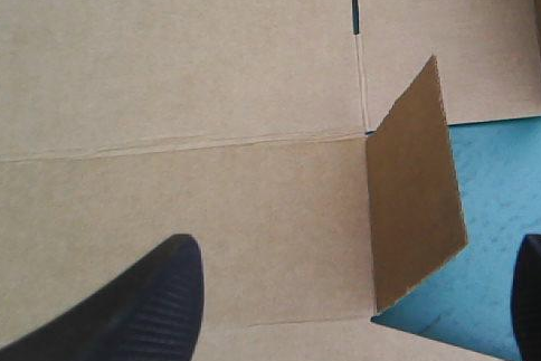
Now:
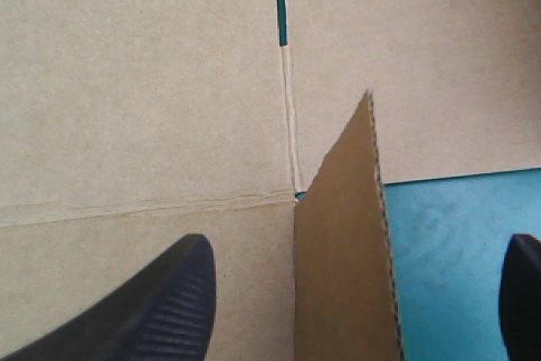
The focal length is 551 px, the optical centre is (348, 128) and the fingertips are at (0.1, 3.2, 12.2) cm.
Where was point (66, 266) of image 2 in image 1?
[213, 176]
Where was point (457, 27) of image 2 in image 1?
[476, 24]
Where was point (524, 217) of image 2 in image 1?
[517, 150]
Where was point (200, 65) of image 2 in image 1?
[299, 46]
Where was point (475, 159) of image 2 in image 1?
[486, 111]
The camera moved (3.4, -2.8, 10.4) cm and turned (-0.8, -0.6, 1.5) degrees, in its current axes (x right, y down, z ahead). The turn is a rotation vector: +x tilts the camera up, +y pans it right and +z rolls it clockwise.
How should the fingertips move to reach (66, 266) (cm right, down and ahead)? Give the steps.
Match in image 1: (213, 176)
Lens distortion: small
Corrected for the turn = (213, 176) rotated by (0.8, 0.6, -1.5) degrees = (220, 172)
Parallax in x = 220 - 66 = 154 px
Pixels from centre = 220 - 348 = -128 px
Depth = (focal length · move right - pixels from centre · move ahead) / parallax = (551 · 3.4 - (-128) · 10.4) / 154 = (1873.4 - (-1331.2)) / 154 = 3204.6 / 154 = 20.8 cm
Right of the camera = (x - centre x) · depth / focal length = (66 - 348) · 20.8 / 551 = -10.6 cm
Down from the camera = (y - centre y) · depth / focal length = (266 - 128) · 20.8 / 551 = 5.2 cm
Offset = (right, down, depth) - fingertips = (-10.6, 5.2, 20.8) - (0.1, 3.2, 12.2) = (-10.7, 2.0, 8.6) cm
Between the fingers? no
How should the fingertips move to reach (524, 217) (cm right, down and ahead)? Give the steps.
Match in image 1: (517, 150)
Lens distortion: small
Corrected for the turn = (517, 150) rotated by (0.8, 0.6, -1.5) degrees = (524, 138)
Parallax in y = 138 - 217 = -79 px
Pixels from centre = 138 - 128 = 10 px
Depth = (focal length · move down - pixels from centre · move ahead) / parallax = (551 · (-2.8) - 10 · 10.4) / (-79) = (-1542.8 - 104) / (-79) = -1646.8 / (-79) = 20.8 cm
Right of the camera = (x - centre x) · depth / focal length = (524 - 348) · 20.8 / 551 = 6.6 cm
Down from the camera = (y - centre y) · depth / focal length = (217 - 128) · 20.8 / 551 = 3.4 cm
Offset = (right, down, depth) - fingertips = (6.6, 3.4, 20.8) - (0.1, 3.2, 12.2) = (6.5, 0.2, 8.6) cm
Between the fingers? no
